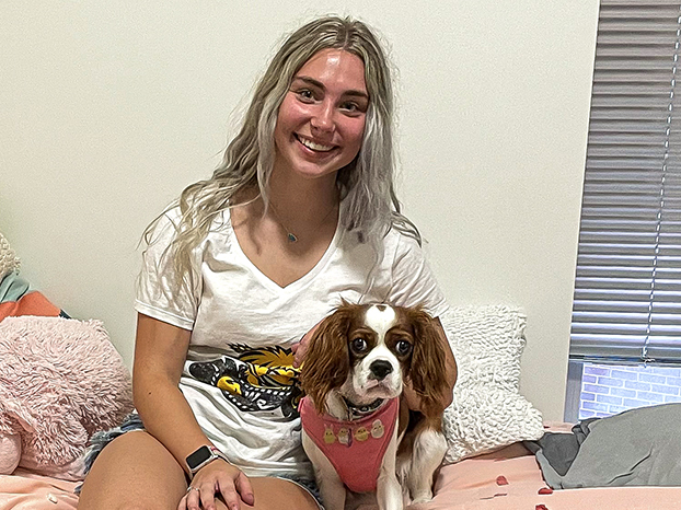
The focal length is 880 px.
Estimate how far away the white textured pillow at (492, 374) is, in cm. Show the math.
Edge pixels: (486, 305), (495, 450)
Actual size ≈ 32.9 cm
Apparent size = √((495 − 486)² + (450 − 305)²) = 145 px
Distance = focal length × actual size / apparent size = 880 × 32.9 / 145 = 199.7 cm
